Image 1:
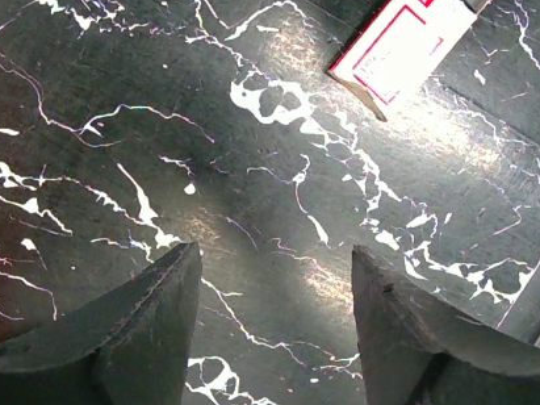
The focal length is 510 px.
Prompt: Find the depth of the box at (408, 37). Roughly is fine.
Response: 249 mm, roughly.

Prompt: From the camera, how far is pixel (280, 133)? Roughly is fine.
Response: Roughly 267 mm from the viewpoint.

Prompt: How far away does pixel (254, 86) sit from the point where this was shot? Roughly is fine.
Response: I'd estimate 261 mm.

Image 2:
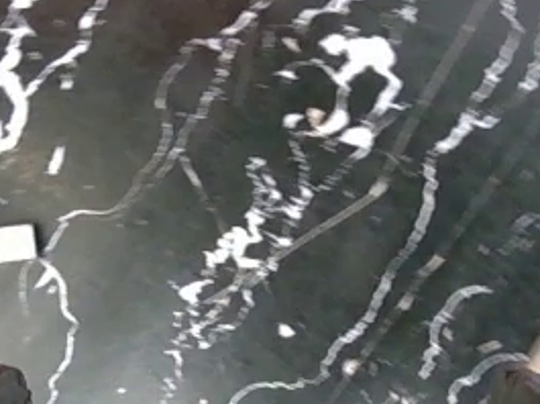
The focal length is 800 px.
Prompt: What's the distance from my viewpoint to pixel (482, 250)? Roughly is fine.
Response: Estimated at 290 mm.

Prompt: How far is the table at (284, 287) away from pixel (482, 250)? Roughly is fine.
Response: It comes to 73 mm.

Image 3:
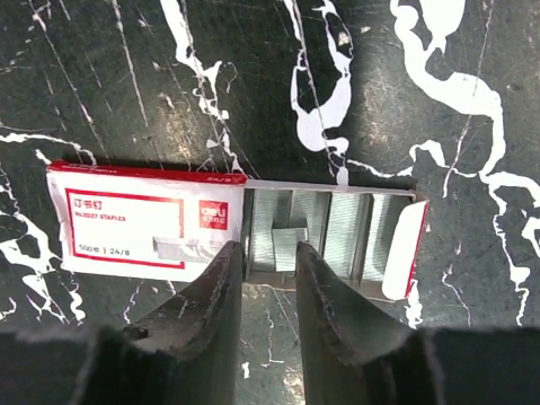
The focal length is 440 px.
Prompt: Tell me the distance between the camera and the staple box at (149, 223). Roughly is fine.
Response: Roughly 153 mm from the viewpoint.

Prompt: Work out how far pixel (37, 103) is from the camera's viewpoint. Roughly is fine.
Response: About 153 mm.

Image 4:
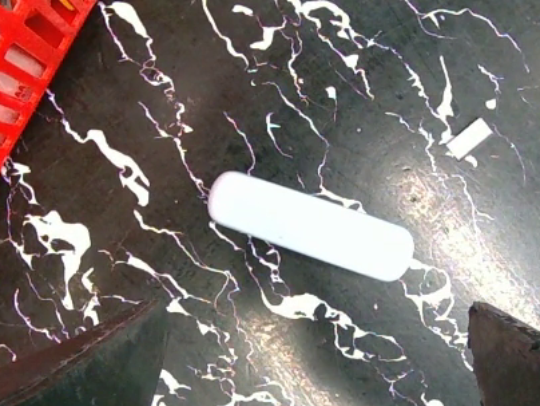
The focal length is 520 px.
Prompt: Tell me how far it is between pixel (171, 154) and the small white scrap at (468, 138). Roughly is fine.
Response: The distance is about 169 mm.

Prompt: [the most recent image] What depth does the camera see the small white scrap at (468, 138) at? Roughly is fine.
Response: That's 290 mm.

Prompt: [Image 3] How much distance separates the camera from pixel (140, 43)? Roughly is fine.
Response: I'd say 142 mm.

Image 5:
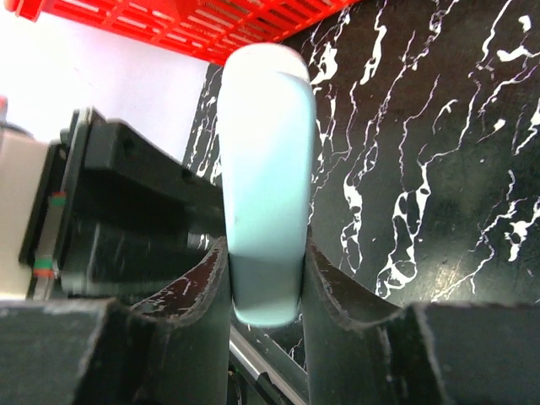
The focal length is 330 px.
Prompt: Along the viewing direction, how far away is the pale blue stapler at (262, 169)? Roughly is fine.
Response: Its depth is about 99 mm.

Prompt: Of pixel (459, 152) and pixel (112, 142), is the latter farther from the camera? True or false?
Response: False.

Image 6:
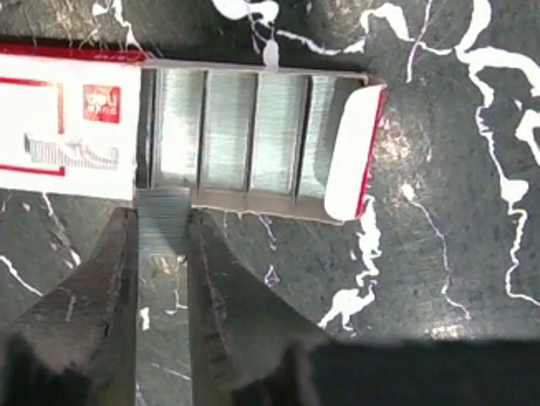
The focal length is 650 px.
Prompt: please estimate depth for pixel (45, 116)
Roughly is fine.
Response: The camera is 164 mm from pixel (45, 116).

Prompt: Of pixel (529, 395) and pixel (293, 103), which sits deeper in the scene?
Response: That's pixel (293, 103).

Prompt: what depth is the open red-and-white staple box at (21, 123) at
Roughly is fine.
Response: Its depth is about 165 mm.

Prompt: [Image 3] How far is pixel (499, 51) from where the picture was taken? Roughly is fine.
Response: It's 134 mm away.

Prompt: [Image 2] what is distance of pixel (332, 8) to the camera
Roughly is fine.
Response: Its depth is about 293 mm.

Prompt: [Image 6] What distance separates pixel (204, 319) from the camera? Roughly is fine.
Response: It's 89 mm away.

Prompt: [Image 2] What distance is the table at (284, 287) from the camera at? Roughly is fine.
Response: Maybe 288 mm.

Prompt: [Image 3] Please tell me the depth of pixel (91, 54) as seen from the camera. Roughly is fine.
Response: I'd say 145 mm.

